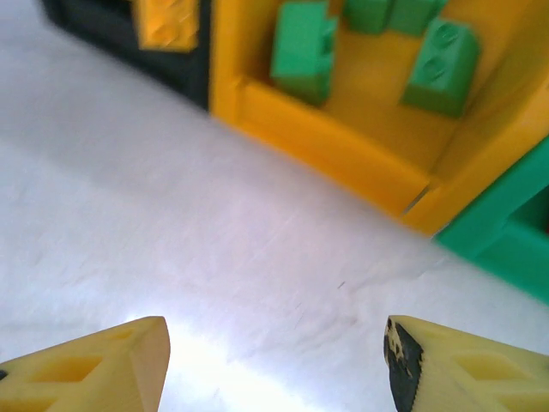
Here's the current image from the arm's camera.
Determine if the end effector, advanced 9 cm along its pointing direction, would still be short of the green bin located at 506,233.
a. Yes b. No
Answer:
b
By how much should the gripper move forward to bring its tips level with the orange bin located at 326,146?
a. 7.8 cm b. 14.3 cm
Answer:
a
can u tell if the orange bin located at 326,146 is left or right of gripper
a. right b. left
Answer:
a
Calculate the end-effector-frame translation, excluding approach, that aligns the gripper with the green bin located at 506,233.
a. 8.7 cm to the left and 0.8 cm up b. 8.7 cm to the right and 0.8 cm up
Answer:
b
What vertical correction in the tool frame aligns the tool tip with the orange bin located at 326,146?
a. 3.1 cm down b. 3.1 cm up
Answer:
b
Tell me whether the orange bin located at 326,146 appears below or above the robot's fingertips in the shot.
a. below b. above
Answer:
b
